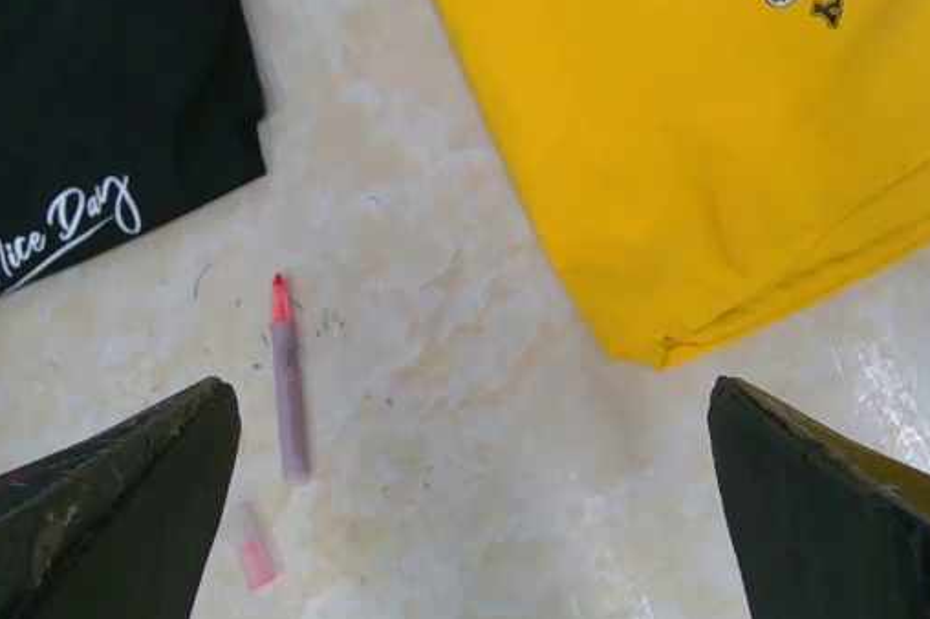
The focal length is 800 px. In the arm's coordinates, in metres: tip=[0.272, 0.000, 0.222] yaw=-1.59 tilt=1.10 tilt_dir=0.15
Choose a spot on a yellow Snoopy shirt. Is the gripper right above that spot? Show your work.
Yellow Snoopy shirt: at (815, 79)
Where the gripper would land: (631, 426)
Gap right in the picture ≈ 0.083 m
Gap up in the picture ≈ 0.140 m
Picture right, in the arm's axes = (cos(yaw), sin(yaw)) = (cos(-1.59), sin(-1.59)) = (-0.019, -1.000)
Picture up, in the arm's axes = (-sin(yaw), cos(yaw)) = (1.000, -0.019)
Move = gap right × picture right + gap up × picture up = 0.083 × (-0.019, -1.000) + 0.140 × (1.000, -0.019) = (0.138, -0.086) m
New position = tip + move = (0.272, 0.000) + (0.138, -0.086) = (0.410, -0.086) m
Distance to move = √(0.138² + (-0.086)²) = 0.163 m
Lined up (within 0.02 m)? 0.163 ≥ 0.02, so no
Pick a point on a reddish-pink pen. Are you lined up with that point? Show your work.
Reddish-pink pen: at (288, 374)
Where the gripper would land: (631, 426)
Gap right in the picture ≈ -0.167 m
Gap up in the picture ≈ 0.026 m
Picture right, in the arm's axes = (cos(yaw), sin(yaw)) = (cos(-1.59), sin(-1.59)) = (-0.019, -1.000)
Picture up, in the arm's axes = (-sin(yaw), cos(yaw)) = (1.000, -0.019)
Move = gap right × picture right + gap up × picture up = -0.167 × (-0.019, -1.000) + 0.026 × (1.000, -0.019) = (0.029, 0.167) m
New position = tip + move = (0.272, 0.000) + (0.029, 0.167) = (0.301, 0.167) m
Distance to move = √(0.029² + 0.167²) = 0.169 m
Lined up (within 0.02 m)? 0.169 ≥ 0.02, so no
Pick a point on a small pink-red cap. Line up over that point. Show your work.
Small pink-red cap: at (251, 546)
Where the gripper would land: (631, 426)
Gap right in the picture ≈ -0.187 m
Gap up in the picture ≈ -0.058 m
Picture right, in the arm's axes = (cos(yaw), sin(yaw)) = (cos(-1.59), sin(-1.59)) = (-0.019, -1.000)
Picture up, in the arm's axes = (-sin(yaw), cos(yaw)) = (1.000, -0.019)
Move = gap right × picture right + gap up × picture up = -0.187 × (-0.019, -1.000) + (-0.058) × (1.000, -0.019) = (-0.054, 0.188) m
New position = tip + move = (0.272, 0.000) + (-0.054, 0.188) = (0.218, 0.188) m
Distance to move = √((-0.054)² + 0.188²) = 0.196 m
Lined up before moving (within 0.02 m)? 0.196 ≥ 0.02, so no
